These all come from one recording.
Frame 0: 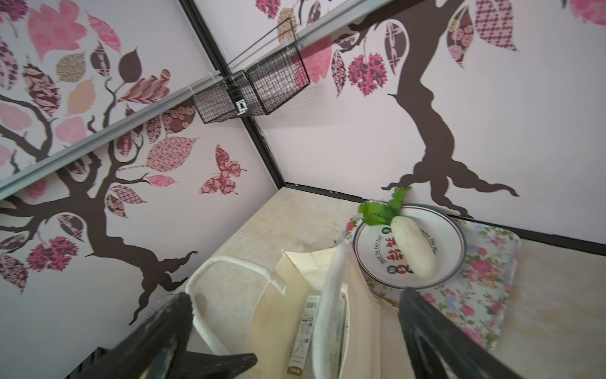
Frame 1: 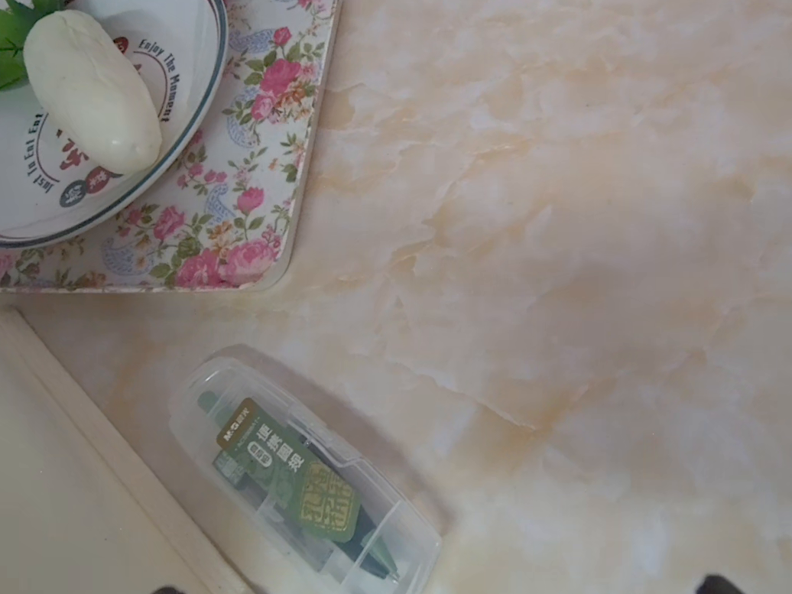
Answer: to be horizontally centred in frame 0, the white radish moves left.
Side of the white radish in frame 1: left.
